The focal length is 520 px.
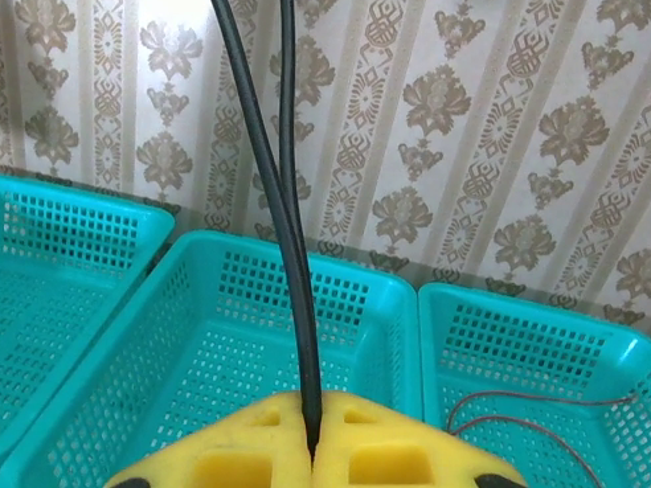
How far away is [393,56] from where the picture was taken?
1.671 feet

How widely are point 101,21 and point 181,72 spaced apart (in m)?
0.10

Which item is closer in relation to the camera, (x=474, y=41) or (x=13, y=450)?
(x=13, y=450)

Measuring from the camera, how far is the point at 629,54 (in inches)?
19.09

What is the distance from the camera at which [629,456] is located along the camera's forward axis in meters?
0.53

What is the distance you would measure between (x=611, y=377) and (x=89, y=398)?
53.1 cm

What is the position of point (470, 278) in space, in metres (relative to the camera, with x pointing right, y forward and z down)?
(0.172, 0.624, 0.040)

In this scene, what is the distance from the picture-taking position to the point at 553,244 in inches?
23.22

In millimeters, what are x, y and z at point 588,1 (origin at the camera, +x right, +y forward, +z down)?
(239, 467, -220)

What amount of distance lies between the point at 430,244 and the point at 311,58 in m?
0.25

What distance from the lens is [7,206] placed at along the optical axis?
1.974 ft

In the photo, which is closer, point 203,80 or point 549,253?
point 203,80

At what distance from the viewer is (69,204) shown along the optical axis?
594 millimetres

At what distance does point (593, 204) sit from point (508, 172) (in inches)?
3.86

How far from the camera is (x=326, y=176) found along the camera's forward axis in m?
0.58

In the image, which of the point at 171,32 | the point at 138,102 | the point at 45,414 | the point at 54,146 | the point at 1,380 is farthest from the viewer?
the point at 54,146

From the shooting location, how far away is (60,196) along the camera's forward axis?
590 millimetres
